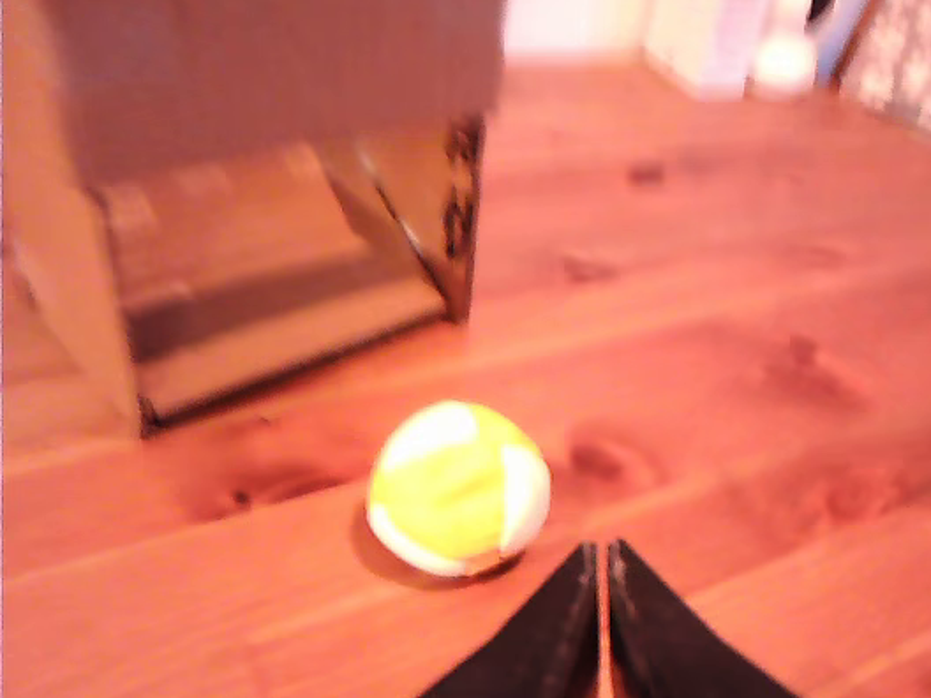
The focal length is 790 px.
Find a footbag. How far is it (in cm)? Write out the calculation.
Pixel: (459, 487)
Endpoints: (383, 446), (535, 537)
Span in the image = sqrt((535 - 383)**2 + (537 - 446)**2) = 177 px
Physical span ~ 5.9 cm
Depth = focal length * physical span / span in the image = 790 * 5.9 / 177 = 26.3 cm
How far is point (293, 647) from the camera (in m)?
0.246
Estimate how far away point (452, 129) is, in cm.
32.1
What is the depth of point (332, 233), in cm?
36.2
